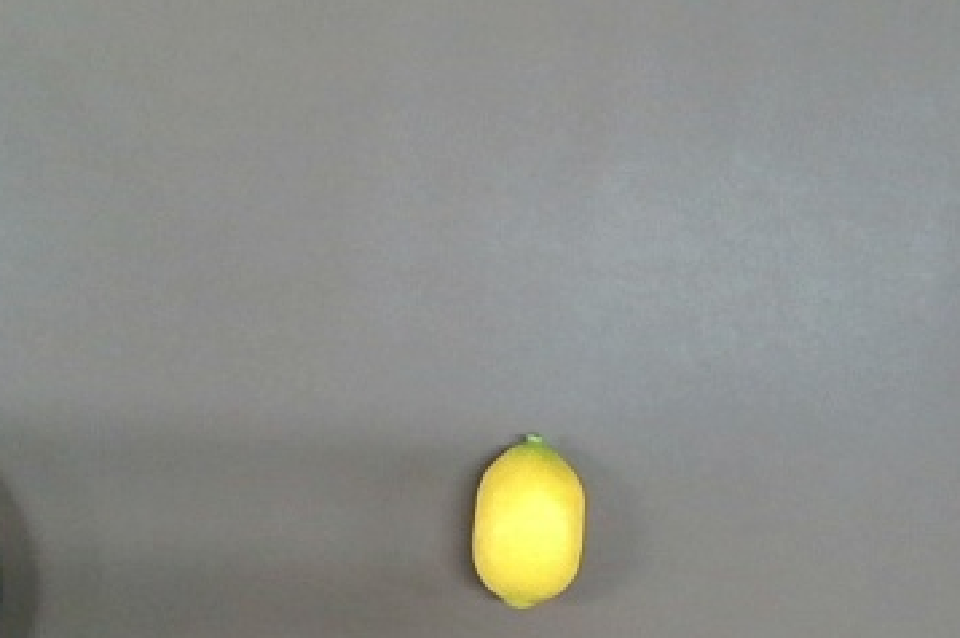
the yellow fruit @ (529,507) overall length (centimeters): 9.2
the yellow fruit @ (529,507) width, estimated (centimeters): 5.7
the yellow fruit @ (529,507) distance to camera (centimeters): 53.9
